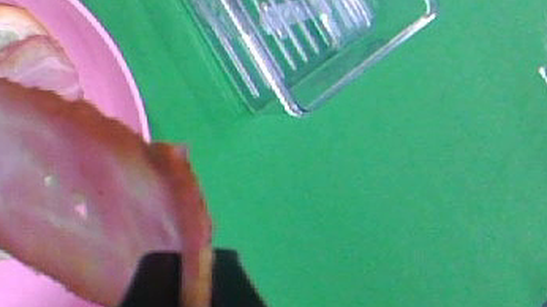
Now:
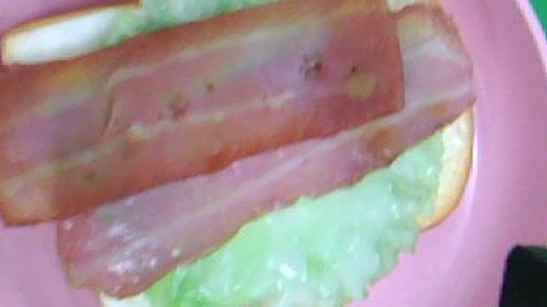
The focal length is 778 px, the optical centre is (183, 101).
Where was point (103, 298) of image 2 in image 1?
out of view
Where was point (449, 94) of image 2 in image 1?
[65, 90]
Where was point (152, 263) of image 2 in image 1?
out of view
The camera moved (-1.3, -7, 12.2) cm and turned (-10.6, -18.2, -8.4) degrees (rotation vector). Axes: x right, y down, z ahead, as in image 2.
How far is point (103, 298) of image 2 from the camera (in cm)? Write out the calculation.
In image 1: out of view, so can't triangulate
Depth ≈ 23.5 cm
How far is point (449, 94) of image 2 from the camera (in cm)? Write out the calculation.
In image 1: (65, 90)
Lens distortion: small
Corrected for the turn = (65, 90) rotated by (10.6, 18.2, 8.4) degrees = (328, -56)
Shift in y = -56 - 94 = -150 px
Pixels from centre = -56 - 101 = -157 px
Depth = (focal length * move down - pixels from centre * move ahead) / shift = (778 * (-7) - (-157) * 12.2) / (-150) = (-5446 - (-1915.4)) / (-150) = -3530.6 / (-150) = 23.5 cm
